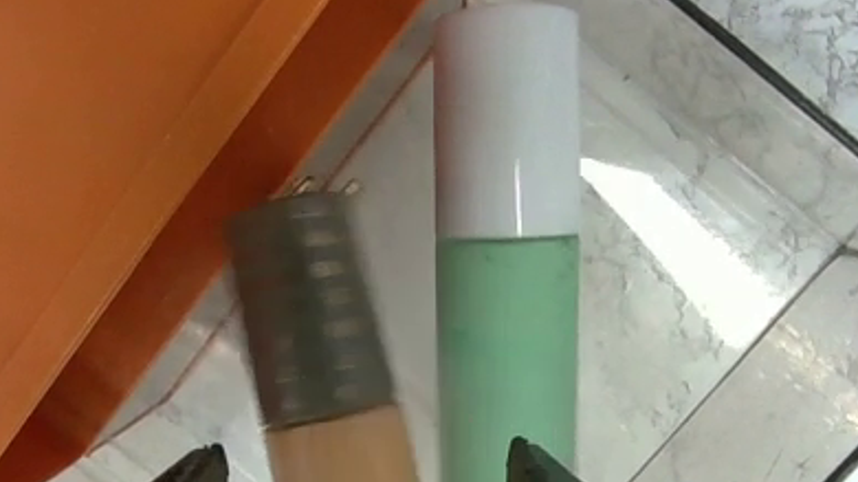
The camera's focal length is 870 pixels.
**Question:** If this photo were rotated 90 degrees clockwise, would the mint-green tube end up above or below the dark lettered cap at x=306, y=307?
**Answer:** below

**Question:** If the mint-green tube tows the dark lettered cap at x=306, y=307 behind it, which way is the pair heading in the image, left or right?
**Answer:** right

